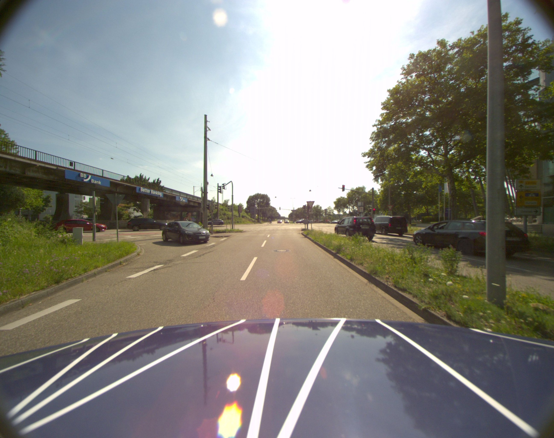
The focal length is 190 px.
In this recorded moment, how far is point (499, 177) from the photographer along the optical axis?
8.42 ft

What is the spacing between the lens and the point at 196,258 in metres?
8.51

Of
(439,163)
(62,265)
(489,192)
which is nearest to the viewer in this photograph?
(489,192)

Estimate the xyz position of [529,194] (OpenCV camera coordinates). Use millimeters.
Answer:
(15444, -1642, 11962)

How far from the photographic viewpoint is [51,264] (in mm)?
5914

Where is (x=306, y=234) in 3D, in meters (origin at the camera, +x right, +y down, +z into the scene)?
(2.37, 1.16, 16.40)

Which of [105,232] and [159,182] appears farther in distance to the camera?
[159,182]

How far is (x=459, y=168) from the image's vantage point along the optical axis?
19522 millimetres

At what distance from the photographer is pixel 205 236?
12561 mm

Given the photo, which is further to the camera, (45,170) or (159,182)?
(159,182)

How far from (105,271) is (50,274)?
1.42 metres

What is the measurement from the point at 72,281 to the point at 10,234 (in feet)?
27.8

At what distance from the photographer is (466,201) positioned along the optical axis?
68.7m

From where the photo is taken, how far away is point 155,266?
288 inches

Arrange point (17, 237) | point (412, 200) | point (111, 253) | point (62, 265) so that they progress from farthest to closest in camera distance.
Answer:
point (412, 200)
point (17, 237)
point (111, 253)
point (62, 265)

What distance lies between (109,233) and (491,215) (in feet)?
97.5

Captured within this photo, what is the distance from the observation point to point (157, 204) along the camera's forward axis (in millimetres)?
49261

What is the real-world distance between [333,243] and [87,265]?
32.6 feet

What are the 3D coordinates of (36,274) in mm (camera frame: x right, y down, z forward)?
(-6077, 1329, 4882)

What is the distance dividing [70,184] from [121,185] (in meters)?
6.12

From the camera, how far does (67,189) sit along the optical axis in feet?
79.4

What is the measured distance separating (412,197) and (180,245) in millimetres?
46755

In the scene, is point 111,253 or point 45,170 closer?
point 111,253
